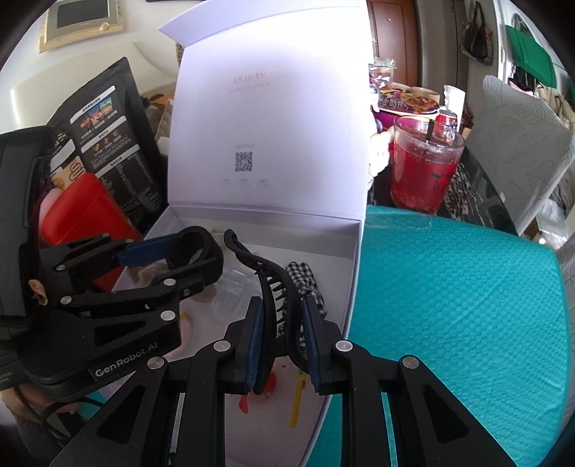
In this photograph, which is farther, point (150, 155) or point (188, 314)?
point (150, 155)

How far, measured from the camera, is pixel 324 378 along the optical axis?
0.063 meters

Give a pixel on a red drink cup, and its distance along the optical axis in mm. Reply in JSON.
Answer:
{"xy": [424, 169], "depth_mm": 189}

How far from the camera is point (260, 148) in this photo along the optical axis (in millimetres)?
183

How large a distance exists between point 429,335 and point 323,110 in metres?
0.211

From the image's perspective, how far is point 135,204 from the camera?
0.908 ft

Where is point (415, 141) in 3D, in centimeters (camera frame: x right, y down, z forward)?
(13.3, -10.4, 17.4)

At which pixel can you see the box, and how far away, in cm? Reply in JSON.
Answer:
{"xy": [354, 273], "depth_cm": 14.8}

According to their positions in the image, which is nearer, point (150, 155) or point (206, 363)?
point (206, 363)

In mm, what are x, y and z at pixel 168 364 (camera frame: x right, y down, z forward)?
(-41, 43, 63)

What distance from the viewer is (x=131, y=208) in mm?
275

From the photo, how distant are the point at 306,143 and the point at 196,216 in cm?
14.9

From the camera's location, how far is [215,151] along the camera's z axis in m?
0.200

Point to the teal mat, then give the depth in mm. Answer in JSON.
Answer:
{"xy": [456, 298], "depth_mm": 158}

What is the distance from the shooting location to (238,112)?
181 mm

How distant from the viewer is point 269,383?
0.506 ft

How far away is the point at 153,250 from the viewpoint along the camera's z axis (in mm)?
149

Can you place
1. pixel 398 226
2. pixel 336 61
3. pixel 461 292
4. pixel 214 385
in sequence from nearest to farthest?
pixel 214 385 → pixel 336 61 → pixel 461 292 → pixel 398 226

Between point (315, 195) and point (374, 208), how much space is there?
105 millimetres

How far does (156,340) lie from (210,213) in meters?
0.171
